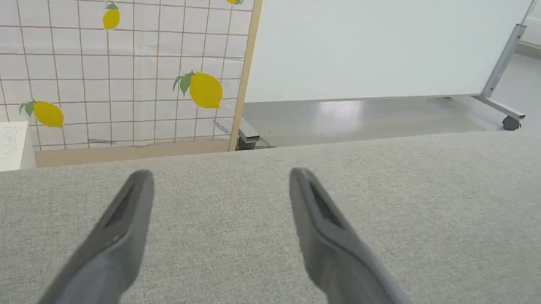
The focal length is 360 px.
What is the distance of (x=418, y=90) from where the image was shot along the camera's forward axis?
1453 mm

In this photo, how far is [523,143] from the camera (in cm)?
50.7

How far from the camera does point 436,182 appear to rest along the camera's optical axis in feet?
1.157

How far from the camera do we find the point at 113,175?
264 mm

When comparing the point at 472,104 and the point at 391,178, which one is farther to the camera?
the point at 472,104

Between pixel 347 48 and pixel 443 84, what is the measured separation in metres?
0.528

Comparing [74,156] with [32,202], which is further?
[74,156]

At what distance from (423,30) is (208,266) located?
130.6cm

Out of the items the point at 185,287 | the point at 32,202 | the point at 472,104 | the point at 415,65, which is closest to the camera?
the point at 185,287

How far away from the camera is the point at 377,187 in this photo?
0.319 metres

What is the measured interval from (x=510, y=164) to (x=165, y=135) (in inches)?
25.58

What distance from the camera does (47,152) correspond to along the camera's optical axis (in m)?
0.718

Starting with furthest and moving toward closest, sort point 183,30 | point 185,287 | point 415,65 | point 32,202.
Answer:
point 415,65 > point 183,30 > point 32,202 > point 185,287

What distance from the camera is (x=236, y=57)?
0.808 meters

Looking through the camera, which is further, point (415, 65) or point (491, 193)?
point (415, 65)

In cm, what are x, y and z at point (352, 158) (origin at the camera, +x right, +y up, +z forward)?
(7.6, -0.6, 35.9)

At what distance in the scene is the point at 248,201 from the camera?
0.263 m

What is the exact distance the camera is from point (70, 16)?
0.602m

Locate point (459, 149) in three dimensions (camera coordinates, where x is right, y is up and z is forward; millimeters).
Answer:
(211, 3, 444)

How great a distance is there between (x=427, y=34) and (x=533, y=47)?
2260mm

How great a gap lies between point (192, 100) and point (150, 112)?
10.1 centimetres

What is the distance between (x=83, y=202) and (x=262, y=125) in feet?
3.178

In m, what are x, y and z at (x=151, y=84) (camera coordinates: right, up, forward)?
(-0.257, 0.148, 0.746)
